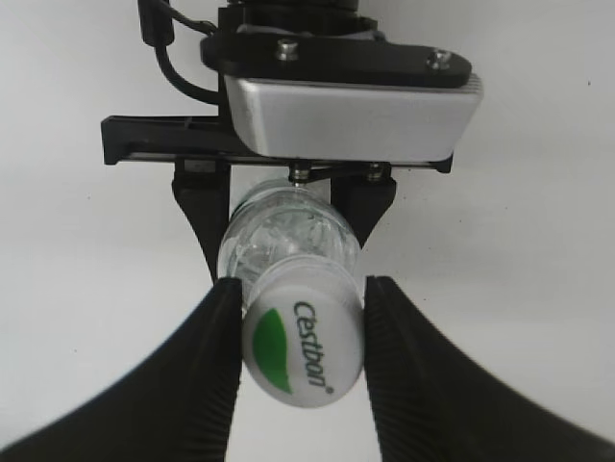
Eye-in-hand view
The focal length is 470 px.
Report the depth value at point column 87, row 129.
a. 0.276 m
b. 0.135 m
a
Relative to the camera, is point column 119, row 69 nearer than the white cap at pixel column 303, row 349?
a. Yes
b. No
b
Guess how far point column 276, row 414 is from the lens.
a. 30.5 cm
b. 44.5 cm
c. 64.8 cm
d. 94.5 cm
a
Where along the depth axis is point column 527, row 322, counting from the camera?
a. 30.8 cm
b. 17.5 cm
a
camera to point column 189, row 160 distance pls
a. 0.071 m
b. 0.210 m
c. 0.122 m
b
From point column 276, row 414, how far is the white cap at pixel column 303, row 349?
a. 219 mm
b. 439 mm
a
